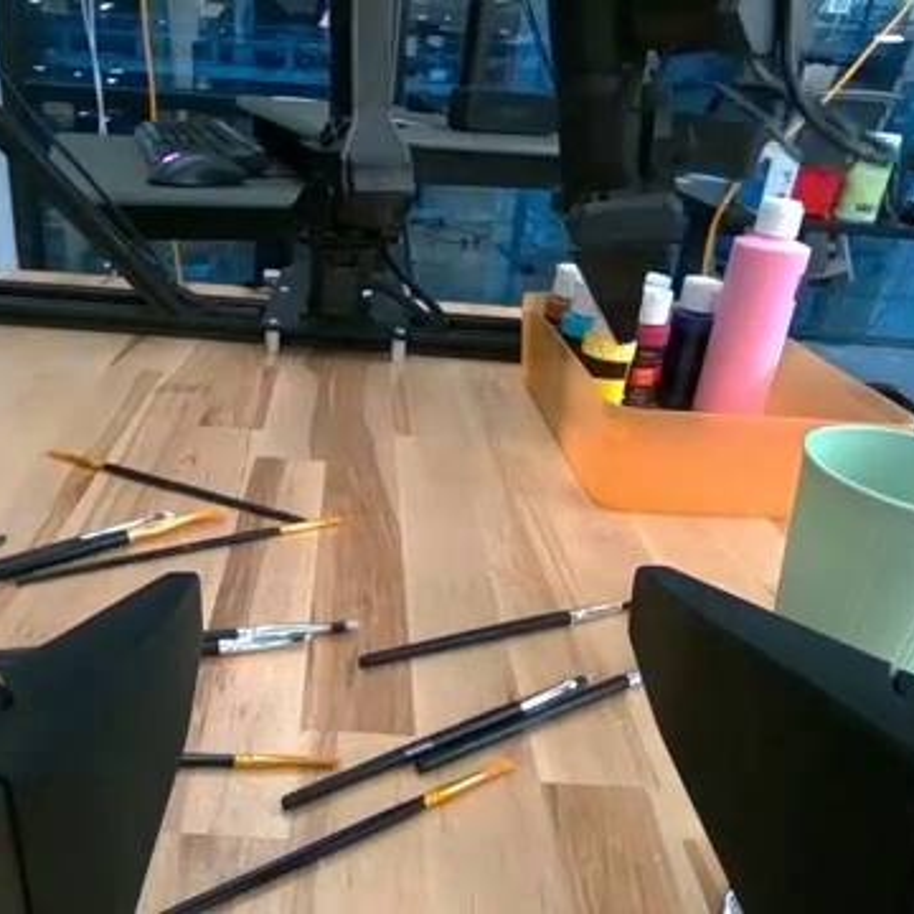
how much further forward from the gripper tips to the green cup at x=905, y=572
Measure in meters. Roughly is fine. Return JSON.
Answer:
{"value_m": 0.16}
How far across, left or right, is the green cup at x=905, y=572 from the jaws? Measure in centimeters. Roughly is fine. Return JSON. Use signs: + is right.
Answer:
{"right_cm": 18}
